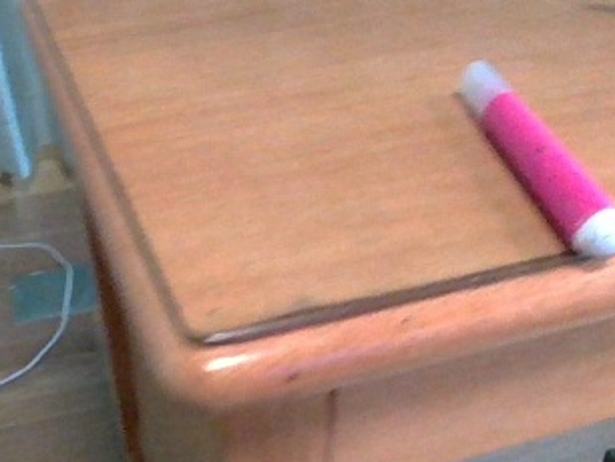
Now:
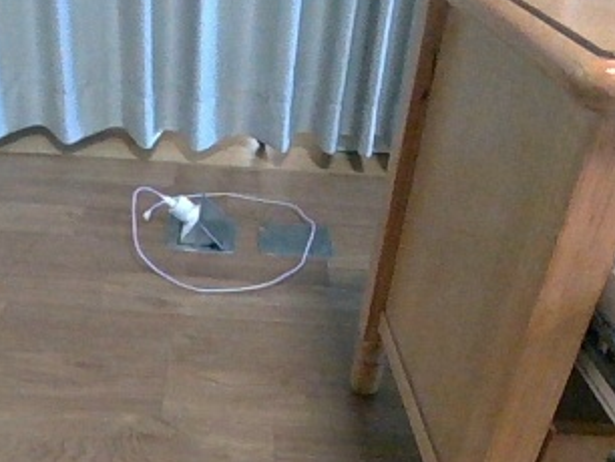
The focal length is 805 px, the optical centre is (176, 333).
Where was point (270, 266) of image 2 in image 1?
[26, 339]
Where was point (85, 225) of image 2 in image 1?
out of view
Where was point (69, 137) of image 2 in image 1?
out of view
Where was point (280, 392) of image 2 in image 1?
out of view
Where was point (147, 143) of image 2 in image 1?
out of view
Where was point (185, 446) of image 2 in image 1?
out of view
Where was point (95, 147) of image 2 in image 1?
out of view
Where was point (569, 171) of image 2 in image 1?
out of view
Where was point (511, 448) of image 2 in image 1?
out of view
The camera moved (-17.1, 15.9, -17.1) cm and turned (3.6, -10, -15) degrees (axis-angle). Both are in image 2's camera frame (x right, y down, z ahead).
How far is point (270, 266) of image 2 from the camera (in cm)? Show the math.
Match in image 1: (26, 339)
Lens distortion: small
With the camera's turn undone = (26, 339) rotated by (-3.6, 10, 15) degrees = (164, 368)
Shift in x = 164 - 270 = -106 px
Pixels from centre = 164 - 176 = -12 px
Depth = (focal length × move right - pixels from centre × move ahead) / shift = (805 × (-17.1) - (-12) × (-17.1)) / (-106) = (-13765.5 - 205.2) / (-106) = -13970.7 / (-106) = 131.8 cm
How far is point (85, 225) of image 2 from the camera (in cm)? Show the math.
Match in image 1: out of view, so can't triangulate
Depth by eye ≈ 140.3 cm
